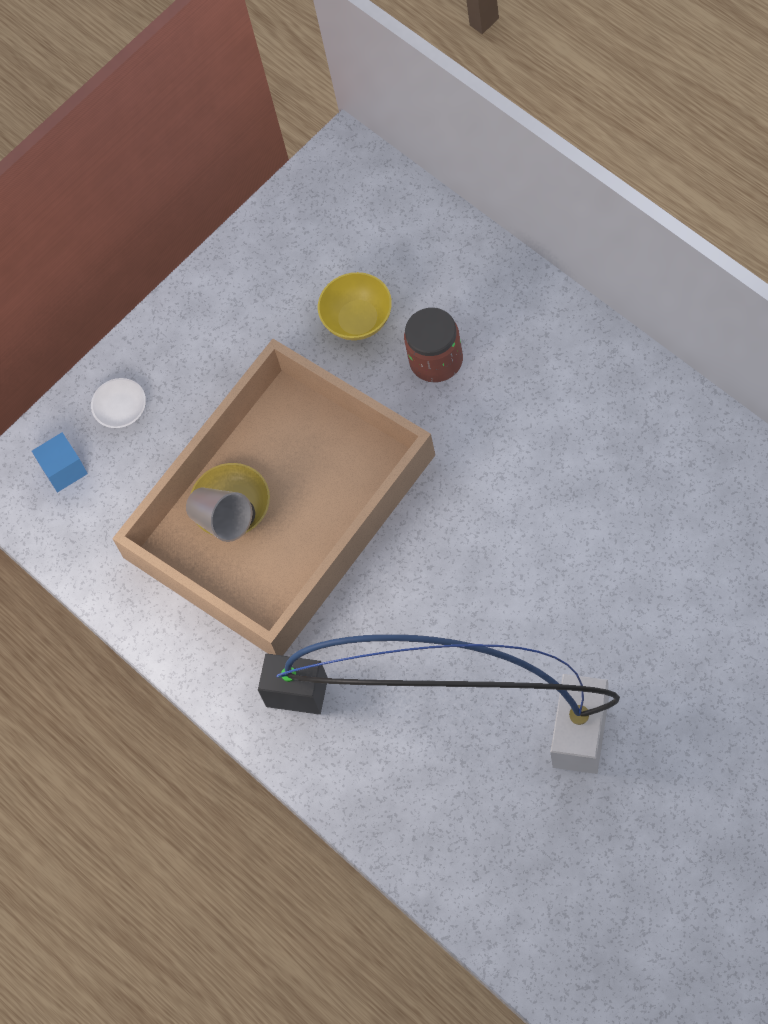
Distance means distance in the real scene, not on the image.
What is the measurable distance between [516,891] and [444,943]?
0.124 metres

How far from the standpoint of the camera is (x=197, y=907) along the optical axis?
386.8 centimetres

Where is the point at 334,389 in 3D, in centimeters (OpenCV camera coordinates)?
(-7.5, -18.7, 342.1)

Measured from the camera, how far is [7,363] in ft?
12.636

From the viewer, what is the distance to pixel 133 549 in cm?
333.1

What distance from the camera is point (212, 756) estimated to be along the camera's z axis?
156.53 inches

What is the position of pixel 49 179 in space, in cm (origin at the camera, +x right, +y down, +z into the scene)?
(-53.7, -53.4, 360.5)

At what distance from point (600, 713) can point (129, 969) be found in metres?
1.128

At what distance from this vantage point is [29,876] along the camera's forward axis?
3.924 meters

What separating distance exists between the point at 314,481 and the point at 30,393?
77.2cm

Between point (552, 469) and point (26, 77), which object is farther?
point (26, 77)

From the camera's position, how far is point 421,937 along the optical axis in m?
3.803

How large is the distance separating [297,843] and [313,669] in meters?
0.763

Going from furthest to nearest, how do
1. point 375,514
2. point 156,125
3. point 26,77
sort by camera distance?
point 26,77 → point 156,125 → point 375,514

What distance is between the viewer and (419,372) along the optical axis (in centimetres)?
345.0

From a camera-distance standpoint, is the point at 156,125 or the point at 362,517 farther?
the point at 156,125

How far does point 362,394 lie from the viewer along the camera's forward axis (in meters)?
3.393
